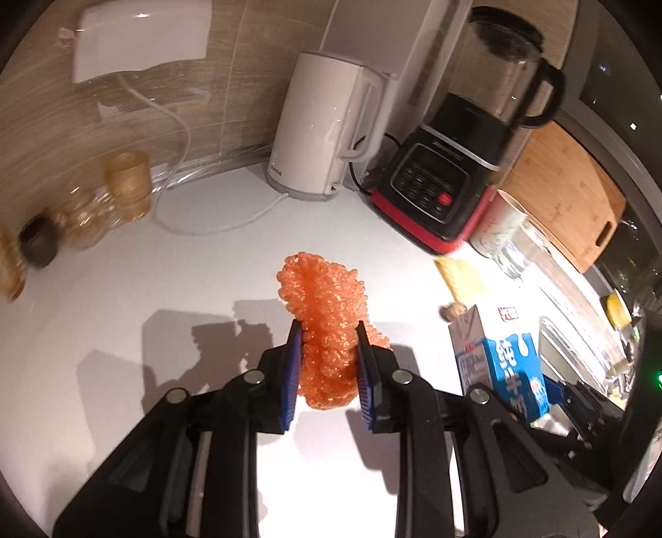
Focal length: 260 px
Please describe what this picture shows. The picture shows black gripper jaws around a bumpy orange object above a pale kitchen counter, with household appliances, a blue and white carton and several small containers nearby.
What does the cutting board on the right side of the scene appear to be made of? Light brown wood
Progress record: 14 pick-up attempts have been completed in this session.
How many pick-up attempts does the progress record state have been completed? 14 attempts
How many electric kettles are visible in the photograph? There is one electric kettle visible.
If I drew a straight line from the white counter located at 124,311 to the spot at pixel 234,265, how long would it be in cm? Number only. 15.5
